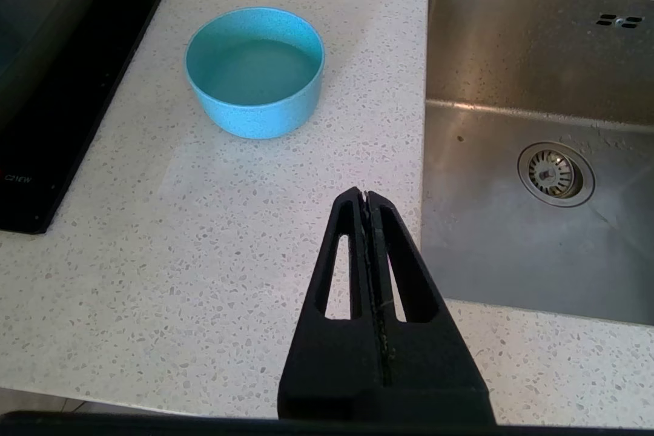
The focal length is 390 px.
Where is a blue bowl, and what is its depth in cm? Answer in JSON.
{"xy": [254, 52], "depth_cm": 37.0}
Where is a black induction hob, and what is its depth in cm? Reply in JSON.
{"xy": [3, 186], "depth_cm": 31.2}
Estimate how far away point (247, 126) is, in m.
0.315
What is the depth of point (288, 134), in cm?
35.2
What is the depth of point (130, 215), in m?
0.310
